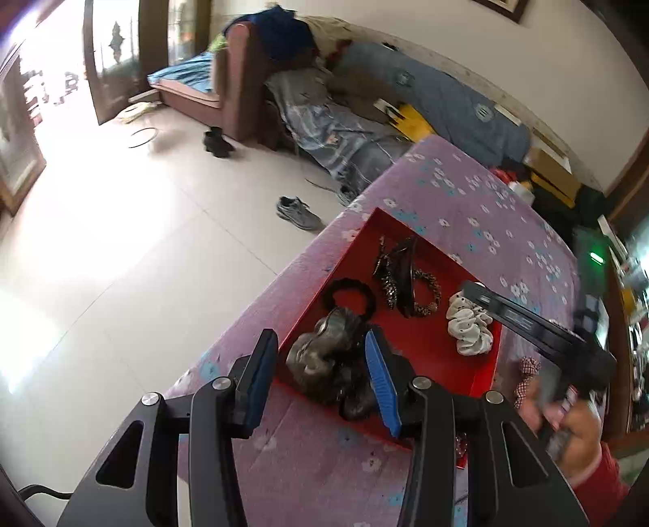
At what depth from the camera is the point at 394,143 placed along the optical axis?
1175 mm

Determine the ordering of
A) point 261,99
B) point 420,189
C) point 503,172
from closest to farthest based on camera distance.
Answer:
point 420,189 → point 503,172 → point 261,99

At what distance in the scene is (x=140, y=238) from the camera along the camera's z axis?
107.7cm

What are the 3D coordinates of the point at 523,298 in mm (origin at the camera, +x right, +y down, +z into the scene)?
(372, 51, 350)

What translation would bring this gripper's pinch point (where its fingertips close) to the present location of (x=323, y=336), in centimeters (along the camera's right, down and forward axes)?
(0.1, 1.5, 5.5)

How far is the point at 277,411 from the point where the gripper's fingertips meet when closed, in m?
0.123

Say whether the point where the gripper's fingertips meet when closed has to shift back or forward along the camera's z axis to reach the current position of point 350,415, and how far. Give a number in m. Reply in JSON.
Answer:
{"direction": "forward", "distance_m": 0.048}

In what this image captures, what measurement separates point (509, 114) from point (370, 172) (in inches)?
43.68

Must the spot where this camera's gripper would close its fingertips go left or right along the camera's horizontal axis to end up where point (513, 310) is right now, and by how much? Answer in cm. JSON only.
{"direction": "right", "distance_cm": 14.1}

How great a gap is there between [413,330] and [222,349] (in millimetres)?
207

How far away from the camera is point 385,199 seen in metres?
0.373

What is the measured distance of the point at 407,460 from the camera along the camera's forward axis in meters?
0.195

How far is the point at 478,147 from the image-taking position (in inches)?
46.74

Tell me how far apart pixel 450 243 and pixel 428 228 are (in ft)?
0.145

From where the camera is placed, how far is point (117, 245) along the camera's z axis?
3.354 feet

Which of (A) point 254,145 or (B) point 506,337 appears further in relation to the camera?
(A) point 254,145

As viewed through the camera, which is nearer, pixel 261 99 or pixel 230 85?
pixel 230 85

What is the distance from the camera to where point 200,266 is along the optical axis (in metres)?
1.074

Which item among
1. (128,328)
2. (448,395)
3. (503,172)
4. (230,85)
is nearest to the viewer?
(448,395)

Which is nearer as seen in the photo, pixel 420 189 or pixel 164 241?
pixel 420 189

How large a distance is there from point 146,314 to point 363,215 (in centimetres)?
104.9

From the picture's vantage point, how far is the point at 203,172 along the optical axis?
139.0 cm

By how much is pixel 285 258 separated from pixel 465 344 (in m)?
1.006

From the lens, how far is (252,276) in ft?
3.628

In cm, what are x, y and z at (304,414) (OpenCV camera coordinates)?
(-1.7, 13.3, 20.4)

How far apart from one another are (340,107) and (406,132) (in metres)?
0.427

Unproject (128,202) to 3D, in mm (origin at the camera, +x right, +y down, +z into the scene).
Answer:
(-1224, -434, 1176)
